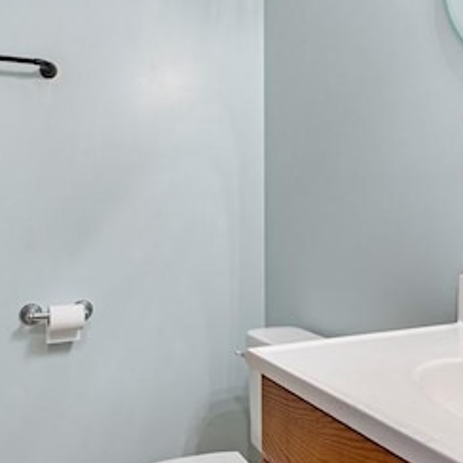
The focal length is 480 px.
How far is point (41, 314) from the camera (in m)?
1.442
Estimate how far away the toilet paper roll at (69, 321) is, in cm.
144.5
